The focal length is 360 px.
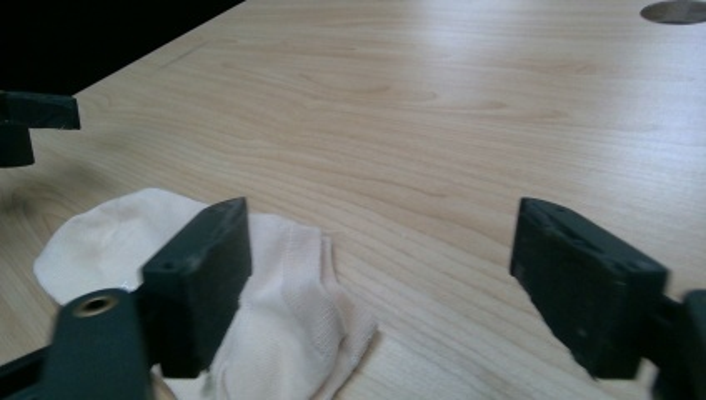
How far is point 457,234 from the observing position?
0.179 metres

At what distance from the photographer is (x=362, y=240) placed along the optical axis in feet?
0.617

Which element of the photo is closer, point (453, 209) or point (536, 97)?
point (453, 209)

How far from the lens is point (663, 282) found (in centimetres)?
6.1

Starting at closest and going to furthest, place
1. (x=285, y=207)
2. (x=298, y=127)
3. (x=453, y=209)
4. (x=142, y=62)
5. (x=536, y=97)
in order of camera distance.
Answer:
1. (x=453, y=209)
2. (x=285, y=207)
3. (x=536, y=97)
4. (x=298, y=127)
5. (x=142, y=62)

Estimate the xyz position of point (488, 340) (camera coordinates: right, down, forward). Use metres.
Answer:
(0.053, 0.055, 0.141)

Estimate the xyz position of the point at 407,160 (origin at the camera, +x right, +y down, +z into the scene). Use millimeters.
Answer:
(34, -24, 225)

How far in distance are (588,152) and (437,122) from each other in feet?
0.299

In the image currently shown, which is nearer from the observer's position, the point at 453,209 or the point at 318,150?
the point at 453,209

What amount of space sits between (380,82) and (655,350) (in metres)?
0.271

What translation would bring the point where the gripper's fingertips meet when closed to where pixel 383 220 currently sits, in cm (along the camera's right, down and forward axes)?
(0.8, 0.5, 8.3)

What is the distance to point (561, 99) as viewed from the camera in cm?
23.7

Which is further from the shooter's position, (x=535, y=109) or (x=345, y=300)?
(x=535, y=109)

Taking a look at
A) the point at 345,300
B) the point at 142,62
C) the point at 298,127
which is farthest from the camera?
the point at 142,62

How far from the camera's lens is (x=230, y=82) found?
1.197ft

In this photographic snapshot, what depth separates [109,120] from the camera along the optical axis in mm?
360

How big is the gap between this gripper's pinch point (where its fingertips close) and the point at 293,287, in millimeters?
65

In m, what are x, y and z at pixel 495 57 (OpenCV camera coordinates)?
(0.116, -0.116, 0.293)

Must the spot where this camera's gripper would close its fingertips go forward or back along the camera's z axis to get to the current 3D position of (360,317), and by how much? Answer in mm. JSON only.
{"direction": "forward", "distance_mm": 44}

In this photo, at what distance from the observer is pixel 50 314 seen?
19.5cm

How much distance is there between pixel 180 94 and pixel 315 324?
12.52 inches

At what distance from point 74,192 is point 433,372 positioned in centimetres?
29.3

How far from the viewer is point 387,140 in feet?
0.800

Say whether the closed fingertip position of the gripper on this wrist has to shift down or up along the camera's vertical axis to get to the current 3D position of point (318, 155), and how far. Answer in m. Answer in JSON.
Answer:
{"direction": "up", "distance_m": 0.036}

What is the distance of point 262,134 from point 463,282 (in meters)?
0.192

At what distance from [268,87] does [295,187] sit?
15.2cm

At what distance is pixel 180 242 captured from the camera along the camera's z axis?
0.239 ft
